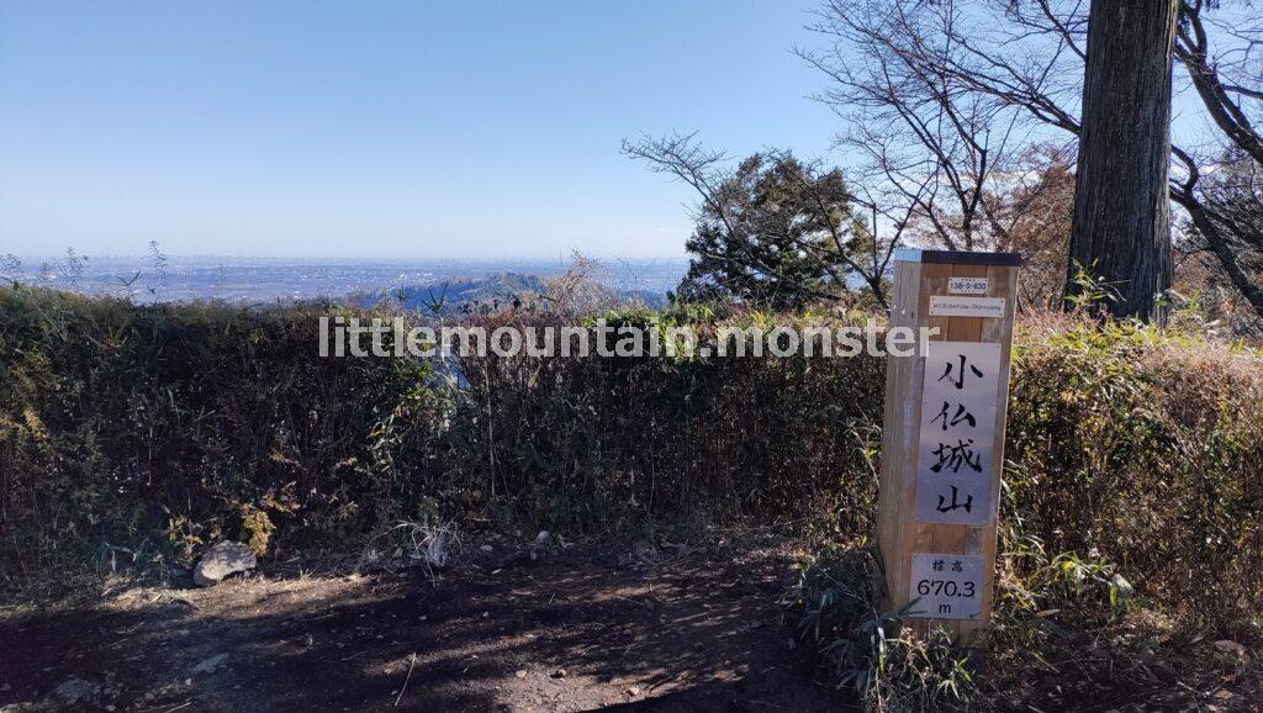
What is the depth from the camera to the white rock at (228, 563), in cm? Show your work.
Opposite edges: (193, 578), (255, 553)
Actual span across the line of sight ≈ 39.5 cm
Apparent span = √((255 − 193)² + (578 − 553)²) = 67 px
Focal length ≈ 650 px
Depth = focal length × actual span ÷ apparent span = 650 × 39.5 ÷ 67 = 383.2 cm
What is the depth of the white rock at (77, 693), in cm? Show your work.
Opposite edges: (46, 700), (101, 691)
Actual span across the line of sight ≈ 23.5 cm
Apparent span = √((101 − 46)² + (700 − 691)²) = 56 px
Depth = focal length × actual span ÷ apparent span = 650 × 23.5 ÷ 56 = 272.8 cm
